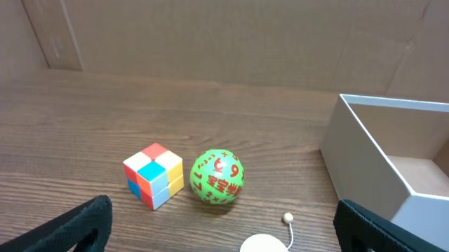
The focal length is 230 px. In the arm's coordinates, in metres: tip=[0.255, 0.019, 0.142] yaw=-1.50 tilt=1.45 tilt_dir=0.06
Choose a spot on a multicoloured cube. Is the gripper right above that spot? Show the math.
Multicoloured cube: pixel (155, 174)
Spot straight below the gripper: below the picture
Offset right in the picture ≈ -0.070 m
Offset up in the picture ≈ 0.119 m
Picture right, in the arm's axes = (cos(yaw), sin(yaw)) = (cos(-1.50), sin(-1.50)) = (0.071, -0.997)
Picture up, in the arm's axes = (-sin(yaw), cos(yaw)) = (0.997, 0.071)
Move = offset right × picture right + offset up × picture up = -0.070 × (0.071, -0.997) + 0.119 × (0.997, 0.071) = (0.114, 0.078) m
Goal = tip + move = (0.255, 0.019) + (0.114, 0.078) = (0.369, 0.097) m
Distance to move = √(0.114² + 0.078²) = 0.138 m
Lined up (within 0.02 m)? 0.138 ≥ 0.02, so no
